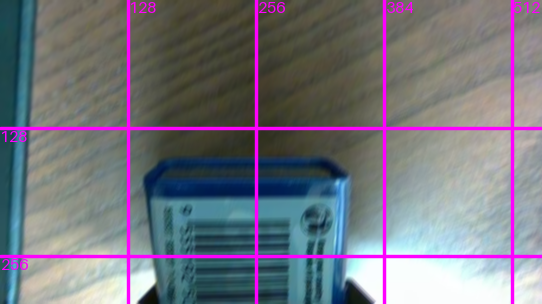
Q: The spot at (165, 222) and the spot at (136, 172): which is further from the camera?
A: spot at (136, 172)
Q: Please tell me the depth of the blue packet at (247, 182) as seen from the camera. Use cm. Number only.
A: 6.9
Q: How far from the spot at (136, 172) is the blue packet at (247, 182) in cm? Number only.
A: 5.5
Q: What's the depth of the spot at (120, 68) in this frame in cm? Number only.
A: 10.8
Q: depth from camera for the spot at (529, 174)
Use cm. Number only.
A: 10.7
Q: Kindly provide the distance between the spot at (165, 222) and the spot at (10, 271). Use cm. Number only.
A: 8.2
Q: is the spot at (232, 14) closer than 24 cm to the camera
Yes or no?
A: yes
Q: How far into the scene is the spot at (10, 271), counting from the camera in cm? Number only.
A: 11.5
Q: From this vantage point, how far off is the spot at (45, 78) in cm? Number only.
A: 10.9
